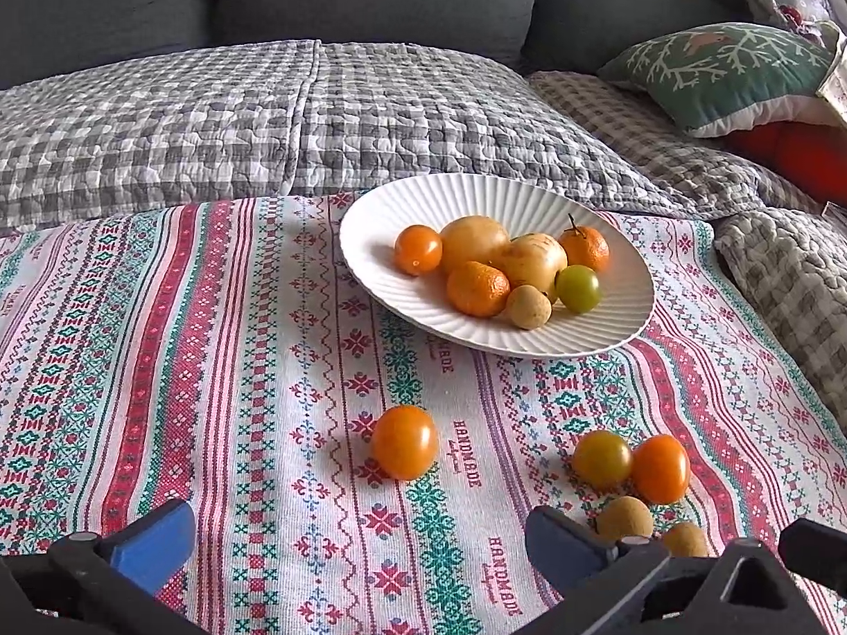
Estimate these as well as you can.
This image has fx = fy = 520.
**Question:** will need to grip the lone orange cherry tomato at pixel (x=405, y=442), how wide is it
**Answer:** Around 3.2 centimeters

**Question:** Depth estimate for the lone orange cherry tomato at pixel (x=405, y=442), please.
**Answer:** Around 23.7 centimeters

